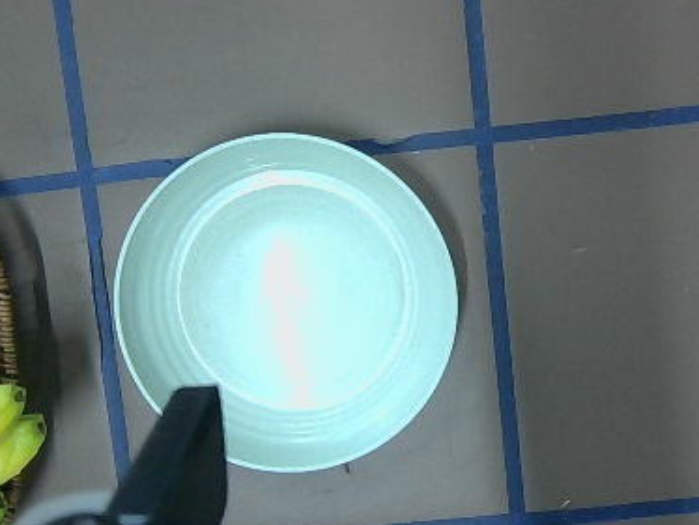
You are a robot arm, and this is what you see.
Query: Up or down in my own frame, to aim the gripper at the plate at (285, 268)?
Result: down
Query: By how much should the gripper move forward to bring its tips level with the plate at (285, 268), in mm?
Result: 346 millimeters
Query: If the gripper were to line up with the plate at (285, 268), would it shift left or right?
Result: left
